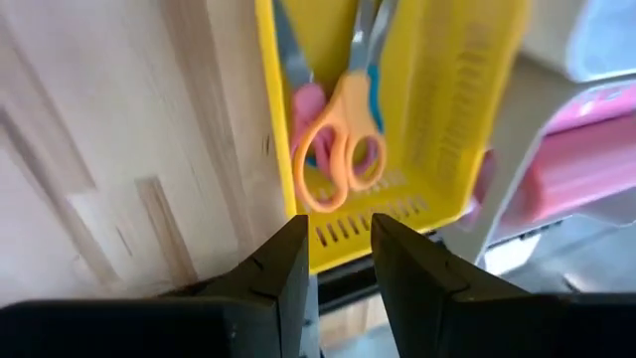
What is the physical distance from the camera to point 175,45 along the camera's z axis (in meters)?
0.147

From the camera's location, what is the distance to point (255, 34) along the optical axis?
0.158 meters

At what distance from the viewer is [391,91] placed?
0.200 m

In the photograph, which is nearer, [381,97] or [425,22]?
[425,22]

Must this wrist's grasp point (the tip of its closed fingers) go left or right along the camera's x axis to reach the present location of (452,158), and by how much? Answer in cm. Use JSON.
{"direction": "right", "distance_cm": 6.8}

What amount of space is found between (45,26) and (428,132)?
7.57 inches

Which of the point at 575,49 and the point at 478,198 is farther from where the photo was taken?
the point at 478,198

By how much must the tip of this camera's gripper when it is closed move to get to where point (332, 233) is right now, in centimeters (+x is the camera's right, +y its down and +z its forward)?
(0.0, 1.5, 8.8)

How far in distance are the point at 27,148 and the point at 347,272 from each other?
23.7 centimetres

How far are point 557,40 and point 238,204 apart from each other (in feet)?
0.600

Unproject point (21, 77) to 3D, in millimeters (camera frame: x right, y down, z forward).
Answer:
(-122, -42, 133)

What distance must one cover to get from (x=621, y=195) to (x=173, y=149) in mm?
351

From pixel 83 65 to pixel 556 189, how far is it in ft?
0.821

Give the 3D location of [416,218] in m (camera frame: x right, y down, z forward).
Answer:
(0.063, 0.025, 0.202)

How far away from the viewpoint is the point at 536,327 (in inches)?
1.50

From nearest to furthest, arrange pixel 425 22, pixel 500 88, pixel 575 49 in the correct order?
pixel 575 49
pixel 500 88
pixel 425 22

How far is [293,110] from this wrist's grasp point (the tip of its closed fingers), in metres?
0.081

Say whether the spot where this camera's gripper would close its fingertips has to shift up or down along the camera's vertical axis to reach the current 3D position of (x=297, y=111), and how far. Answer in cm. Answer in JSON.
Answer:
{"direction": "up", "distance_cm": 5.1}

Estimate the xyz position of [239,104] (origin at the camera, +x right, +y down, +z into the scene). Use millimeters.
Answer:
(-41, -39, 175)

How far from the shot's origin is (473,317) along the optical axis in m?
0.051

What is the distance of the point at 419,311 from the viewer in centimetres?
7.0

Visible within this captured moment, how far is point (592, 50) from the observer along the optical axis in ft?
0.555

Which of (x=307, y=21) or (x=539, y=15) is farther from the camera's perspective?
(x=307, y=21)

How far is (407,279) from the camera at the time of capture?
75 mm

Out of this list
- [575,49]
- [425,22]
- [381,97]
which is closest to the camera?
[575,49]

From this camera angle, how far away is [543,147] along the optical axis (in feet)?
0.626

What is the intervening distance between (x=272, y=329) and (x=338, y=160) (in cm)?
12.7
